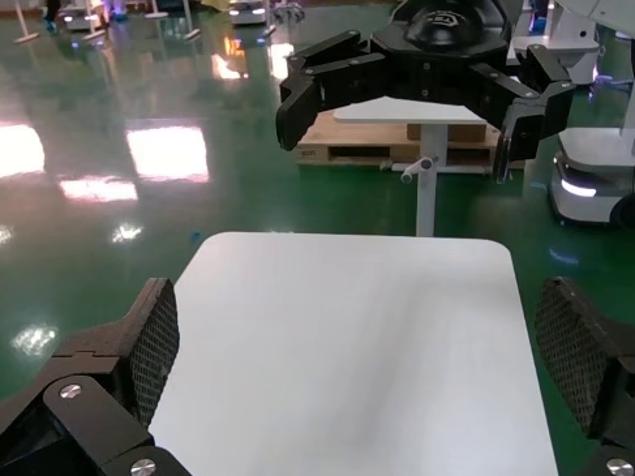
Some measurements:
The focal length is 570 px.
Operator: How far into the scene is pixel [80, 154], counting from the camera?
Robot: 2.92 meters or so.
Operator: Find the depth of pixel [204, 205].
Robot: Its depth is about 2.49 meters.
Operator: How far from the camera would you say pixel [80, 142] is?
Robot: It's roughly 3.05 meters from the lens.
